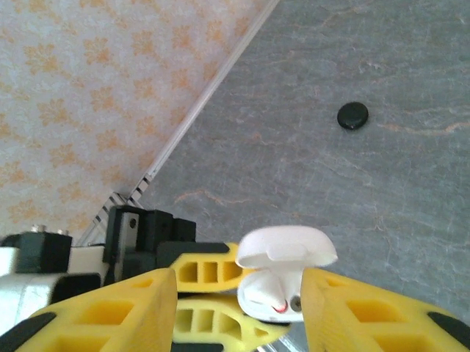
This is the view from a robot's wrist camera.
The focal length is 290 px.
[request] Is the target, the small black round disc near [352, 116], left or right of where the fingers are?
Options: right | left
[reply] right
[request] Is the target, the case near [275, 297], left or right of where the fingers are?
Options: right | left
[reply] right
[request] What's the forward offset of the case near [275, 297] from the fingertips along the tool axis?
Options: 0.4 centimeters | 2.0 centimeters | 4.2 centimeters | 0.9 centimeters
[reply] 2.0 centimeters
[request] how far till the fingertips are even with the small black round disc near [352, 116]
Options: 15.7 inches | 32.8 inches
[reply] 15.7 inches
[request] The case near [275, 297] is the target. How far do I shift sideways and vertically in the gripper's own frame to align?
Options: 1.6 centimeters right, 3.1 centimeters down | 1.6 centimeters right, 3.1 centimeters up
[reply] 1.6 centimeters right, 3.1 centimeters down
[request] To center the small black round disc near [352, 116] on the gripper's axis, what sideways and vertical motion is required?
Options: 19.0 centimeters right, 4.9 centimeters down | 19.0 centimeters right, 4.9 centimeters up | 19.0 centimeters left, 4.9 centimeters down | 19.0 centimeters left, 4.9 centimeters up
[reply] 19.0 centimeters right, 4.9 centimeters down
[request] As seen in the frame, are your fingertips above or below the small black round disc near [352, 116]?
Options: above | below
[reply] below
